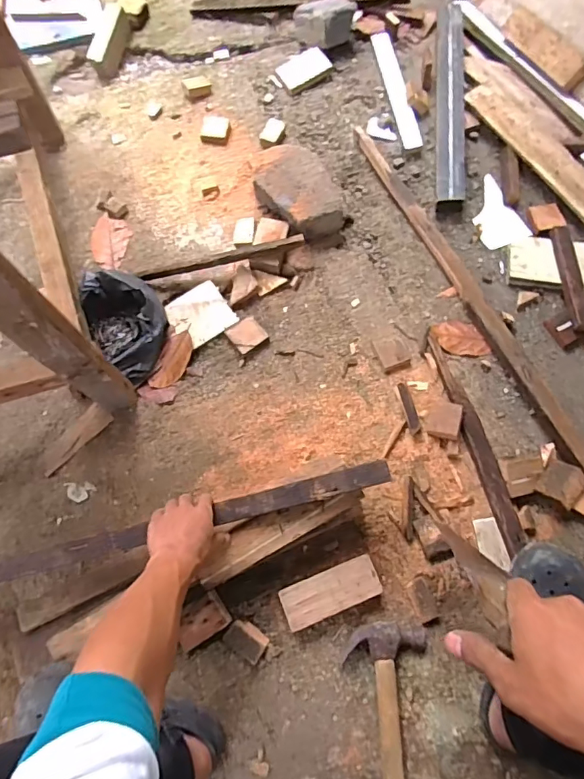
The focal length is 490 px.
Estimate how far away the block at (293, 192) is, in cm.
98.3
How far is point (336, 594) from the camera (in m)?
0.718
